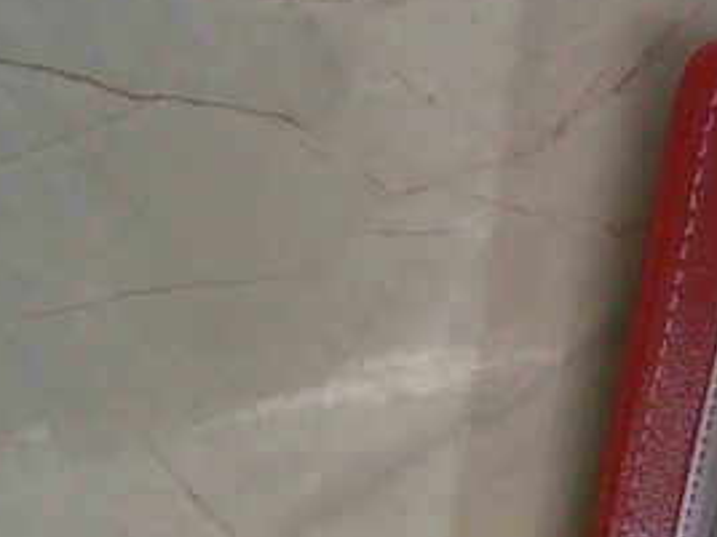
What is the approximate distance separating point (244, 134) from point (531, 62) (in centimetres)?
3.0

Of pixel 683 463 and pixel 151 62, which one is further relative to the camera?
pixel 683 463

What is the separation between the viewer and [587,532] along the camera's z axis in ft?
0.44

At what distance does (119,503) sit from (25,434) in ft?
0.04

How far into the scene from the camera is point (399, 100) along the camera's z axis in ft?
0.35

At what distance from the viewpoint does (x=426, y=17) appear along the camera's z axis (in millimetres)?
106

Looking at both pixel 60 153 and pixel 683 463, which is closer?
pixel 60 153

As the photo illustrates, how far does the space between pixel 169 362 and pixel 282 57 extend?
0.110 feet

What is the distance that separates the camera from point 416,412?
0.12 metres

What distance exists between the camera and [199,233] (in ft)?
0.36

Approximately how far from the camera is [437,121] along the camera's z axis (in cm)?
11.0

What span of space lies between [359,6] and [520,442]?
0.06m

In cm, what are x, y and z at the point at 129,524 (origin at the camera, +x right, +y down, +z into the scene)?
(-2.4, 2.8, 11.9)

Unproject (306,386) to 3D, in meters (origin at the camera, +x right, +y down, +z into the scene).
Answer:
(-0.005, 0.013, 0.118)

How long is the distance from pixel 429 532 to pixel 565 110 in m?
0.05

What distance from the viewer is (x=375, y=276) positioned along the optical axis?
11.5 cm

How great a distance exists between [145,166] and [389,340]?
3.2 cm

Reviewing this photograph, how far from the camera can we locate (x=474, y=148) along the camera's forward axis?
0.11 meters

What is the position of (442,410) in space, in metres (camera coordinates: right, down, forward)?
(0.010, 0.016, 0.122)

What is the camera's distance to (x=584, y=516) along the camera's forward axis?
13.3 centimetres
